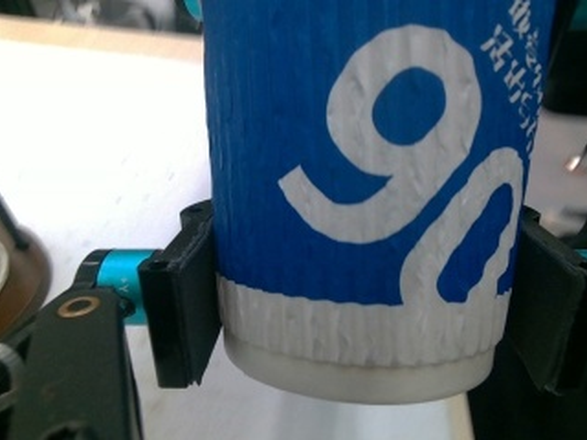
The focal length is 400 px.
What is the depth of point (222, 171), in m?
0.077
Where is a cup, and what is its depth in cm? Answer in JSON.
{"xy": [375, 94], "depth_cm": 6.3}
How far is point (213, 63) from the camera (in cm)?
7.3
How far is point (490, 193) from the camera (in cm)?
7.0
